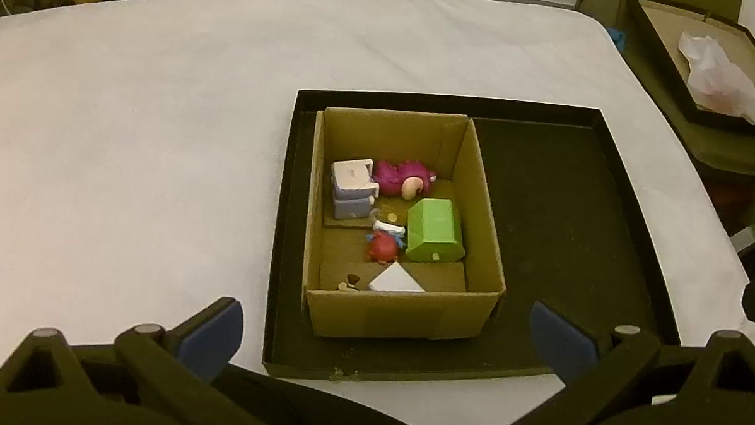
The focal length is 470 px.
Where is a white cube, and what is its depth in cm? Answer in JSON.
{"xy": [354, 177], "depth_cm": 43.6}
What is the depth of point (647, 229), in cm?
46.2
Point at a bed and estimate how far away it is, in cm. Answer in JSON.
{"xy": [79, 161], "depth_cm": 49.0}
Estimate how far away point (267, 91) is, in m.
0.598
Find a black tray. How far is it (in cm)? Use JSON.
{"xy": [571, 224], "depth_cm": 49.1}
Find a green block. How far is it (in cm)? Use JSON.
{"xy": [435, 229], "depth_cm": 40.7}
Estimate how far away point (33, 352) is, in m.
0.069
